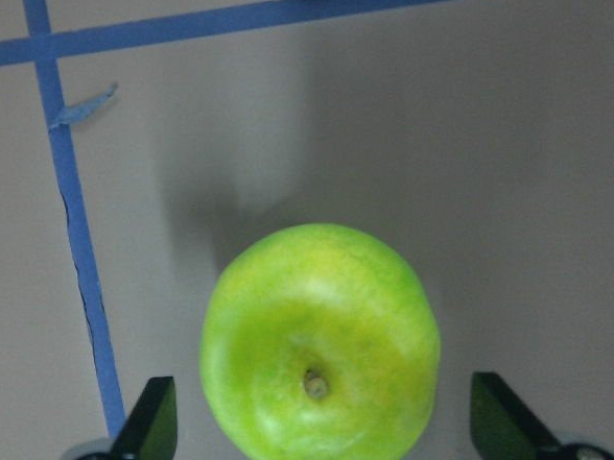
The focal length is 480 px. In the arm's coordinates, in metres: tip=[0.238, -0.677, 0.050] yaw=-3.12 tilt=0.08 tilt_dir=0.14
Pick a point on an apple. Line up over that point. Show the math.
Apple: pixel (320, 339)
Going straight down, the gripper lands at: (320, 385)
Offset right in the image ≈ 0.000 m
Offset up in the image ≈ 0.019 m
Image right, in the arm's axes = (cos(yaw), sin(yaw)) = (cos(-3.12), sin(-3.12)) = (-1.000, -0.022)
Image up, in the arm's axes = (-sin(yaw), cos(yaw)) = (0.022, -1.000)
Move = offset right * image right + offset up * image up = 0.000 * (-1.000, -0.022) + 0.019 * (0.022, -1.000) = (0.000, -0.019) m
Target = tip + move = (0.238, -0.677) + (0.000, -0.019) = (0.238, -0.696) m
Length of the move = sqrt(0.000^2 + (-0.019)^2) = 0.019 m
Lined up before moving (within 0.02 m)? 0.019 < 0.02, so yes
